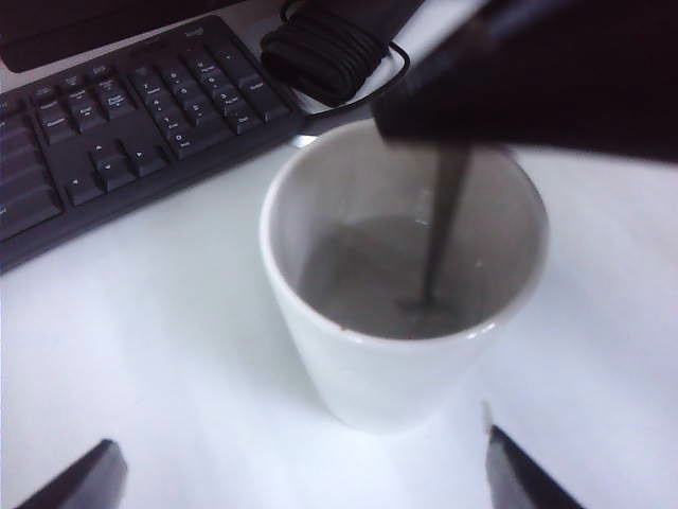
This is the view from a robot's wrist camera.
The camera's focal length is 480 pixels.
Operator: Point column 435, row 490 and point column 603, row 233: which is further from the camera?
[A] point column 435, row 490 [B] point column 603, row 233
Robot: B
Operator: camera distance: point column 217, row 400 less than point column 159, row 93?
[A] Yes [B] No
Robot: A
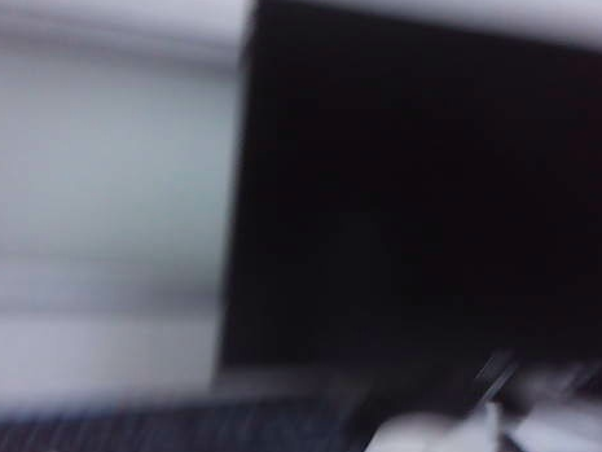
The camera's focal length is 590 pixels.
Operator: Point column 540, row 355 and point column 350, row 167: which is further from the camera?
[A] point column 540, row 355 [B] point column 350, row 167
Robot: A
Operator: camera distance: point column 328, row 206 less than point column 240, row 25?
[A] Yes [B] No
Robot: A
